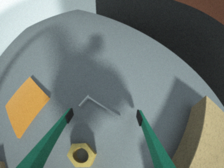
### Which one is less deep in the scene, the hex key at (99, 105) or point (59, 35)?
The hex key at (99, 105).

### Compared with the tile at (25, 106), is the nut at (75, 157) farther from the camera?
No.

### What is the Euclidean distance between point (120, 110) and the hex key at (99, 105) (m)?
0.026 meters.

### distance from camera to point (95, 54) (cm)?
19.1 centimeters.

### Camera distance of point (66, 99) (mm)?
123 millimeters.

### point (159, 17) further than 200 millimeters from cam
Yes.

